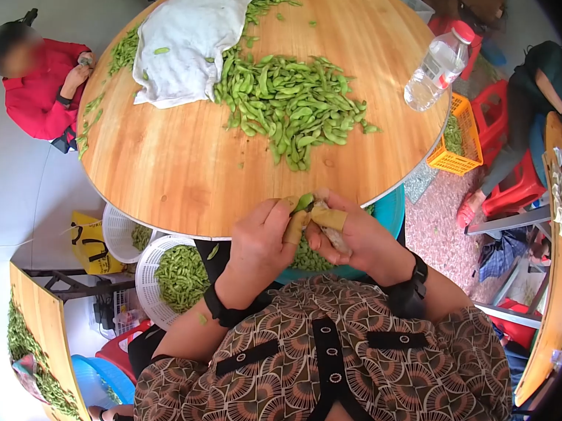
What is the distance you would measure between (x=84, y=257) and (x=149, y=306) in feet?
1.420

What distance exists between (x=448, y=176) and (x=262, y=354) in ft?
4.659

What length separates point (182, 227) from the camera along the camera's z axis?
36.8 cm

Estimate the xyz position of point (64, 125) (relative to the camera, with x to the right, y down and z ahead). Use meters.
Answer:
(-0.851, -0.340, 0.545)

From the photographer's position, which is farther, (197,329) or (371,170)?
(371,170)

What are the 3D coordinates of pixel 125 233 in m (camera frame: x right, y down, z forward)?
(-0.873, 0.140, 1.069)

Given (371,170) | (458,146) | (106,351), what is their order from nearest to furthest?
1. (371,170)
2. (106,351)
3. (458,146)

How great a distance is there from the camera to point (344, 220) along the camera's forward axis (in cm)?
25.4

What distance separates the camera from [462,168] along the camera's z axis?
1.008m

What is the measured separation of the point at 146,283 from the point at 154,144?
758 mm

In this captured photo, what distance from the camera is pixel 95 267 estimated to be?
0.826m

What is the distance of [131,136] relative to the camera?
0.413 m

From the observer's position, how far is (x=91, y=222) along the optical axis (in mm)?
932

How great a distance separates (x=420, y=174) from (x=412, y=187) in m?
0.104

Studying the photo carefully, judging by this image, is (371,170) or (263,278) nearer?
(263,278)

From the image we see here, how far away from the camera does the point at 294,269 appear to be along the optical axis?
52.9cm

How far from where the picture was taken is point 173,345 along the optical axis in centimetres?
26.5

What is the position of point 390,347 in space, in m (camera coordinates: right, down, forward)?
(0.118, 0.140, 0.184)

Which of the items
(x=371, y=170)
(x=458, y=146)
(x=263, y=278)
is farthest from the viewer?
(x=458, y=146)

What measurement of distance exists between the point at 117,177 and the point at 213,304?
354mm

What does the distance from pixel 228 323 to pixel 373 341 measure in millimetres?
192

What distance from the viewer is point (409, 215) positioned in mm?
1065

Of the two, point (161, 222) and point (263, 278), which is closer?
point (263, 278)
